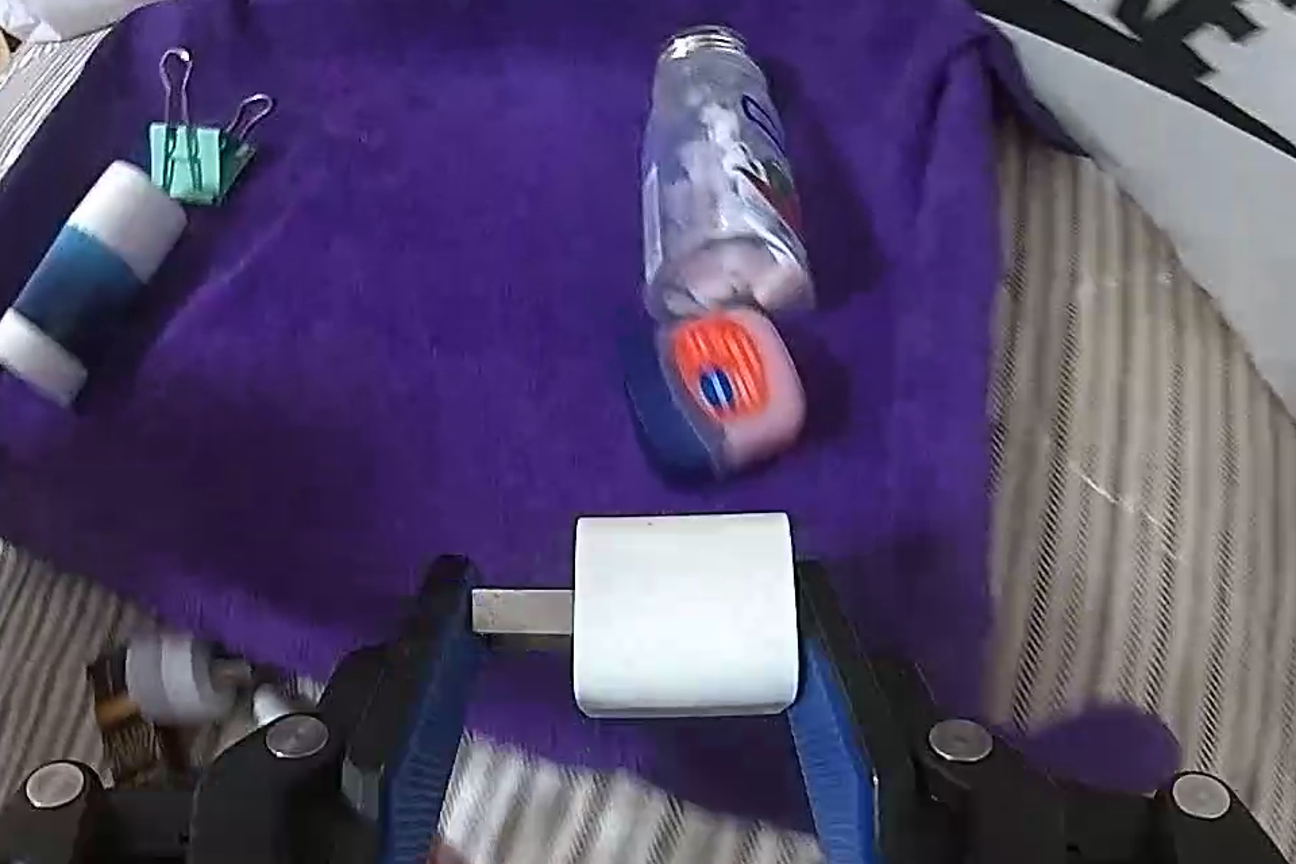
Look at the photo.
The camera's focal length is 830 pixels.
From the image, the width of the white charger block at pixel (683,605) is estimated at 2.8 cm.
In this image, the depth of the white charger block at pixel (683,605) is roughly 10.2 cm.
